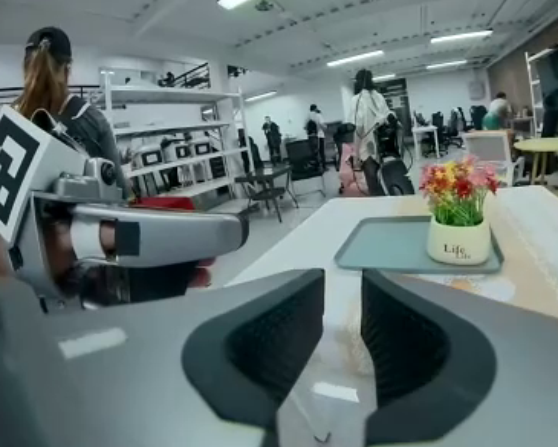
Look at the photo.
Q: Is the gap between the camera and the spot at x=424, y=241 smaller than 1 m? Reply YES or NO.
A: YES
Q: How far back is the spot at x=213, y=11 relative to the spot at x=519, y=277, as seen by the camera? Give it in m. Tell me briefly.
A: Roughly 1.84 m farther from the camera.
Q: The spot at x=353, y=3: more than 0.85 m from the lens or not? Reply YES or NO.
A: YES
